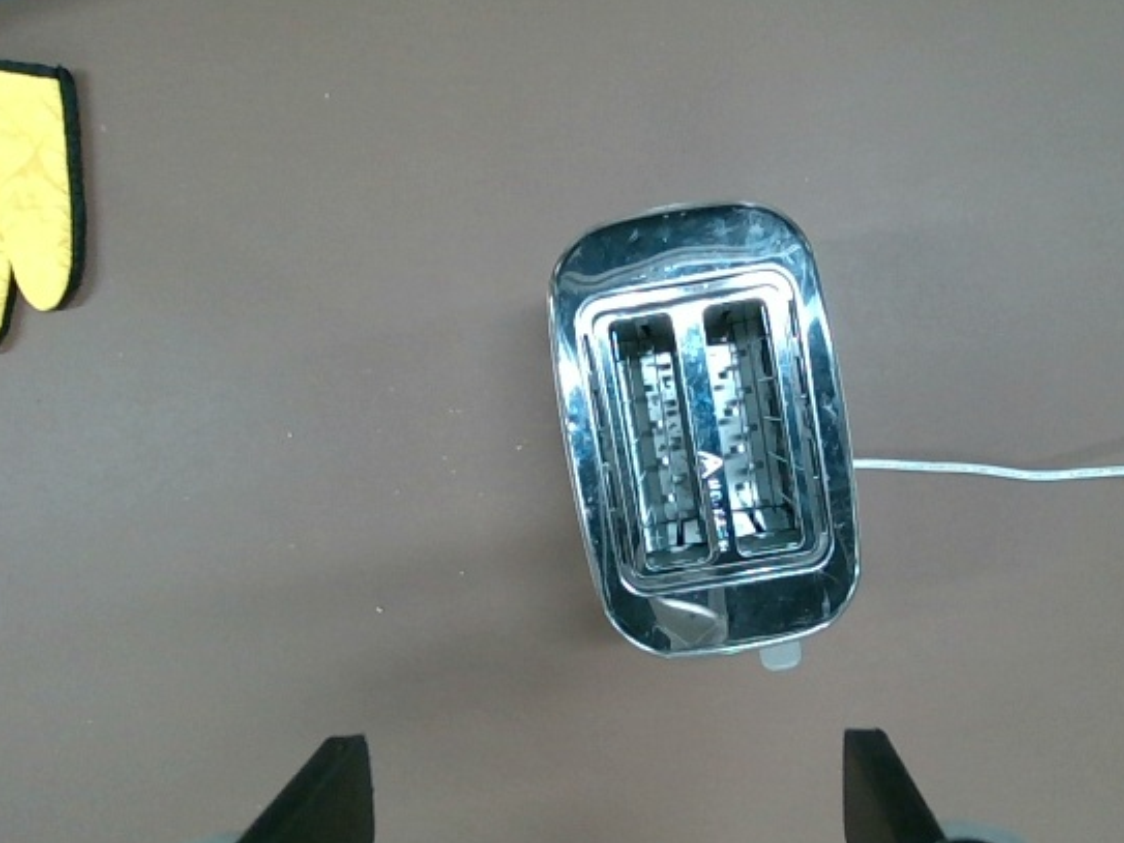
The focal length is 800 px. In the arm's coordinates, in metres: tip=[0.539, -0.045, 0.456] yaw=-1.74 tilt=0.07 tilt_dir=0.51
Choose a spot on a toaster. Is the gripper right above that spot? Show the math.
Toaster: pixel (704, 454)
Spot straight below the gripper: (664, 518)
Offset right in the image ≈ 0.024 m
Offset up in the image ≈ 0.044 m
Image right, in the arm's axes = (cos(yaw), sin(yaw)) = (cos(-1.74), sin(-1.74)) = (-0.168, -0.986)
Image up, in the arm's axes = (-sin(yaw), cos(yaw)) = (0.986, -0.168)
Move = offset right × image right + offset up × image up = 0.024 × (-0.168, -0.986) + 0.044 × (0.986, -0.168) = (0.039, -0.031) m
New position = tip + move = (0.539, -0.045) + (0.039, -0.031) = (0.578, -0.076) m
Length of the move = √(0.039² + (-0.031)²) = 0.050 m
Lined up (within 0.02 m)? 0.050 ≥ 0.02, so no
